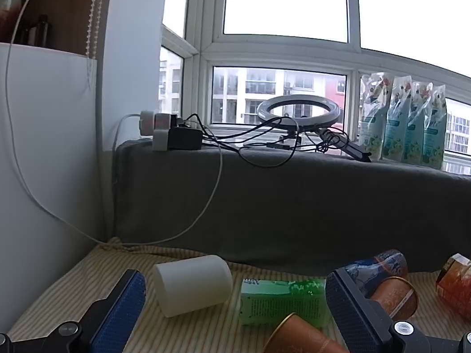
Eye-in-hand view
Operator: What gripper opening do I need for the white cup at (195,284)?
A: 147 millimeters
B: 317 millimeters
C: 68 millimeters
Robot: C
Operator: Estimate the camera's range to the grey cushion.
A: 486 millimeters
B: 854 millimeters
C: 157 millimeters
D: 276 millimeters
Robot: A
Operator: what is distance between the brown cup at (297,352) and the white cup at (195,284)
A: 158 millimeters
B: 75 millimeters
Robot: A
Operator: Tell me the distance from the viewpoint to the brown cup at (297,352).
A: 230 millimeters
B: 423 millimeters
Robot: A
